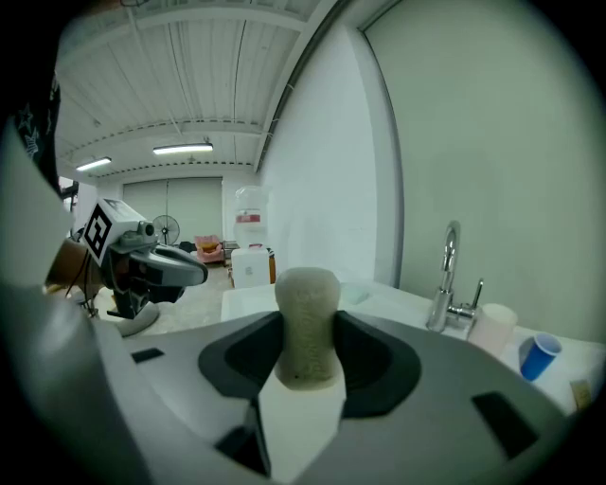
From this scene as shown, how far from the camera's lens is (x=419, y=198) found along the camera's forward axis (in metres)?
0.439

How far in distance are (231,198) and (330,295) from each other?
449.0 centimetres

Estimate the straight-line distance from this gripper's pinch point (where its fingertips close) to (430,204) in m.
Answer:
0.571

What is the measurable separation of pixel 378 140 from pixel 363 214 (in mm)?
305

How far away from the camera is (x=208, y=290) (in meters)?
2.096

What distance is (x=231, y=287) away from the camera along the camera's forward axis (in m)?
2.276

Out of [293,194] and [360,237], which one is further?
[293,194]

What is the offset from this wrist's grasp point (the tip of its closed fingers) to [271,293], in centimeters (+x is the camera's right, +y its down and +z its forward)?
(-12.4, 14.4, 40.9)

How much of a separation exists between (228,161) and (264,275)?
159.72 inches

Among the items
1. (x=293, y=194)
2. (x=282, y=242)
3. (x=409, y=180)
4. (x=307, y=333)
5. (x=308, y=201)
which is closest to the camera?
(x=307, y=333)

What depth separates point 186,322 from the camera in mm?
1217

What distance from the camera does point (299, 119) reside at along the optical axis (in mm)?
1093

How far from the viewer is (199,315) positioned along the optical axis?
138.6 cm

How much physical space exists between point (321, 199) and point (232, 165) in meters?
4.197

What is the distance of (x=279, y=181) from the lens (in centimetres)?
175.9

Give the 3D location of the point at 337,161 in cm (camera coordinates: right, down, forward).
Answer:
(16.0, -40.1, 65.5)

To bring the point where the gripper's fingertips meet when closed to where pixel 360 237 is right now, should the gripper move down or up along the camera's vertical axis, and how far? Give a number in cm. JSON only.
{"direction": "up", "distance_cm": 6.9}

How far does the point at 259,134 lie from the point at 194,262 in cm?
294.0

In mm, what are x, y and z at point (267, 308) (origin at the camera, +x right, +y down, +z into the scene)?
(-119, 209, 412)

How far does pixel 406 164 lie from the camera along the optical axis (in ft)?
1.538

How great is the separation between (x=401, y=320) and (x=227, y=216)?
4.422 m

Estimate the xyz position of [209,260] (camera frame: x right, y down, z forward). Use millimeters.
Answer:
(-2437, 499, 3213)

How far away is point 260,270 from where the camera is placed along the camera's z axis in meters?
1.042

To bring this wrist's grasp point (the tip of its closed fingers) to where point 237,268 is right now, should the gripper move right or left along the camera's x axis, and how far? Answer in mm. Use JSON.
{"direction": "left", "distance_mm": 494}

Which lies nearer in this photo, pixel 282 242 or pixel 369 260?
pixel 369 260

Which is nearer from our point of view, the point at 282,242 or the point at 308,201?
the point at 308,201

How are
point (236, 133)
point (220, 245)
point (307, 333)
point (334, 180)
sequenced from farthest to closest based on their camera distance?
point (220, 245) > point (236, 133) > point (334, 180) > point (307, 333)
